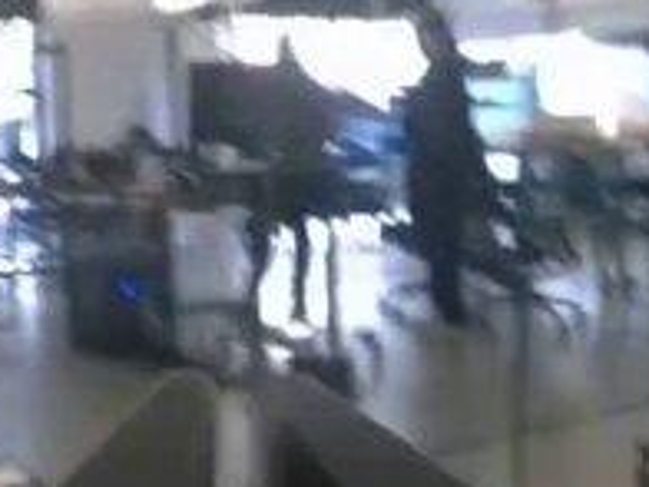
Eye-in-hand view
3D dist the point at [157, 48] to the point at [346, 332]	156 centimeters.
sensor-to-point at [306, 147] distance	473 centimeters.
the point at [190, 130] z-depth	487 centimeters.
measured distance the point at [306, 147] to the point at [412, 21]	81 centimeters.
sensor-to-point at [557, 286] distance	501 centimeters.
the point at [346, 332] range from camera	493 centimeters.
